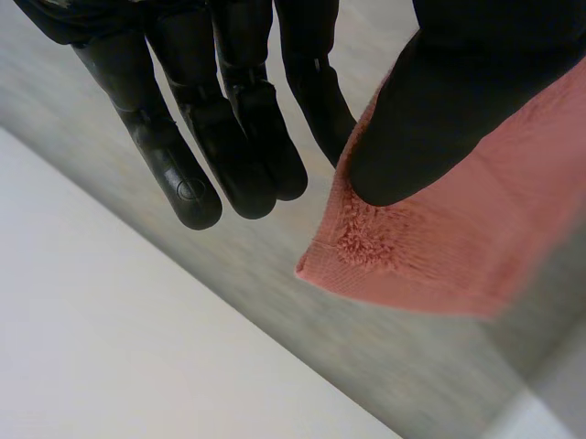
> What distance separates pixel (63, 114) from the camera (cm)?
About 61.9 cm.
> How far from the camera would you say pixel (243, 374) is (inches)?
About 20.5 in.
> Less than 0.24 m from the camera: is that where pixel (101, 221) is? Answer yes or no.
No.
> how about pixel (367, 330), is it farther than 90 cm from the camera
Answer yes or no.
No.
